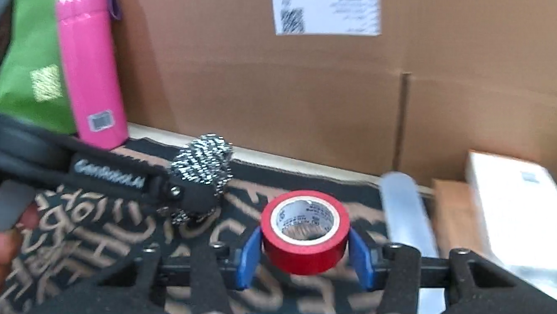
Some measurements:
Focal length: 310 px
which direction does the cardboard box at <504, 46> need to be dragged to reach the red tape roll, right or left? left
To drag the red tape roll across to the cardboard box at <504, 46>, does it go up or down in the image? up
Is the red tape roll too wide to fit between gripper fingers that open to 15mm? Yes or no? yes
